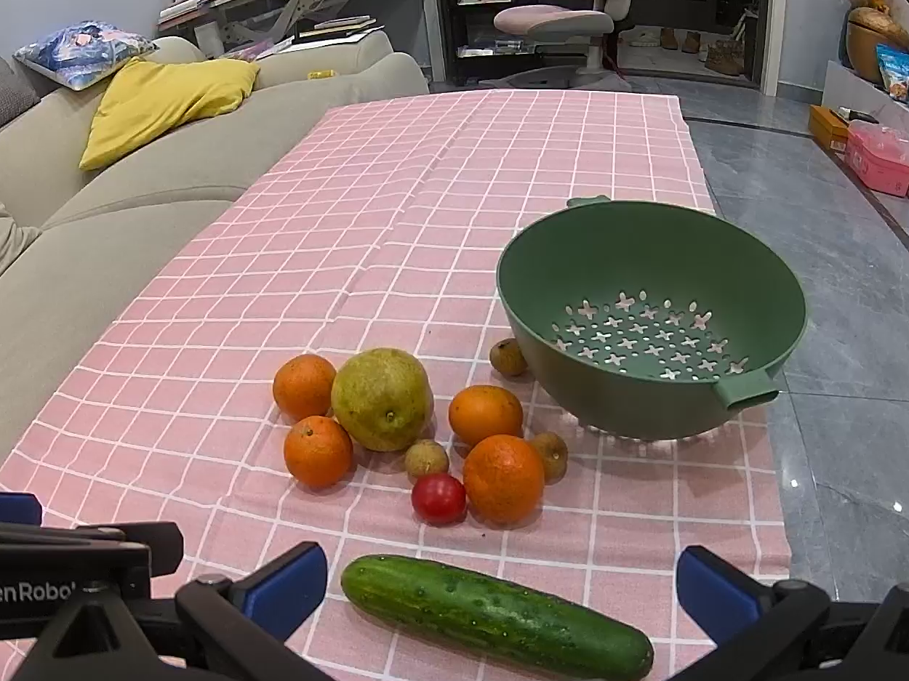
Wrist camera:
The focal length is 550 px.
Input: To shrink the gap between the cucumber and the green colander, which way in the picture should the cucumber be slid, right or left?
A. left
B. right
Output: B
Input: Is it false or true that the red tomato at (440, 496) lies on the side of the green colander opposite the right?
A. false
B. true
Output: B
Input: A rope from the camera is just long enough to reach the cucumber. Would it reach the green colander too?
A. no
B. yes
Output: A
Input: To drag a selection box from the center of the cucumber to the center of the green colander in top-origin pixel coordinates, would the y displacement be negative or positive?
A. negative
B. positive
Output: A
